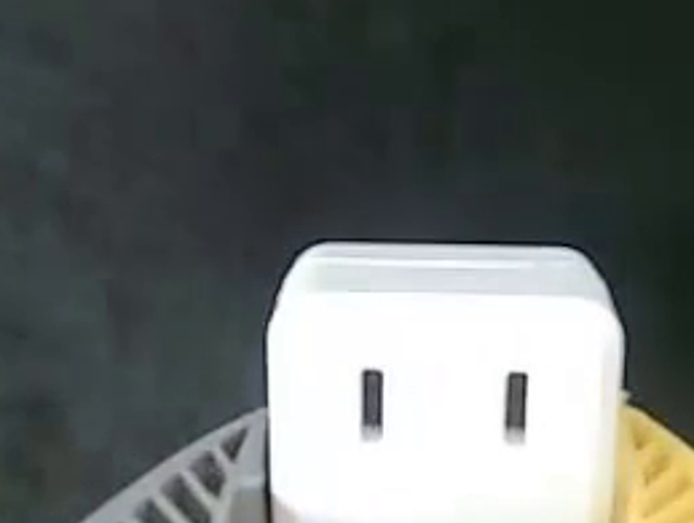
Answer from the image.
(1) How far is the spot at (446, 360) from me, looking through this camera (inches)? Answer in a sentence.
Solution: From where the picture was taken, the spot at (446, 360) is about 4.3 inches away.
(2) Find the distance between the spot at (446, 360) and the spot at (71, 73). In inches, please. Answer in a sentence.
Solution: The vector from the spot at (446, 360) to the spot at (71, 73) has a length of 2.3 inches.
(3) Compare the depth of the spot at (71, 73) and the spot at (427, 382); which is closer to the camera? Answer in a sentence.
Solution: Of the spot at (71, 73) and the spot at (427, 382), the shallower in depth is the spot at (427, 382).
